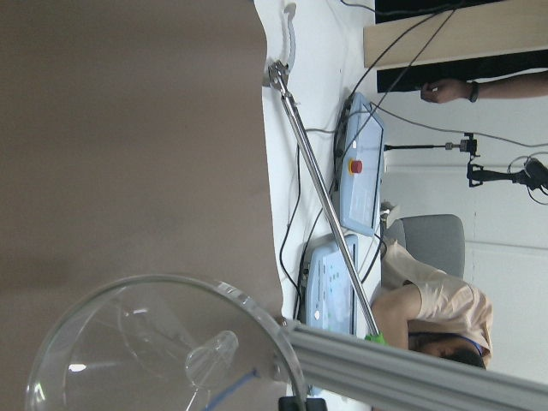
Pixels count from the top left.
Depth estimate for the spot at (324, 157), please. (Unit: cm) Just the number.
80.2
how far the spot at (480, 309) from the spot at (324, 157)
(Unit: cm) Just the number.
77.8
Is the spot at (482, 20) at less than 40 centimetres from the camera? (yes/no)
no
Please report the distance between the lens and the spot at (476, 214). (Unit: cm) Just the number.
213.1
What's the depth of the spot at (488, 328) in this frame? (Unit: cm) Just the number.
120.9
What is the distance between the camera and the spot at (1, 332)? (Unit: cm) Just the number.
22.8
which is nearer, the spot at (480, 309) or the spot at (402, 49)
spot at (402, 49)
How distant is the spot at (482, 20) from the spot at (488, 328)? (Unit: cm) Just the number.
88.3
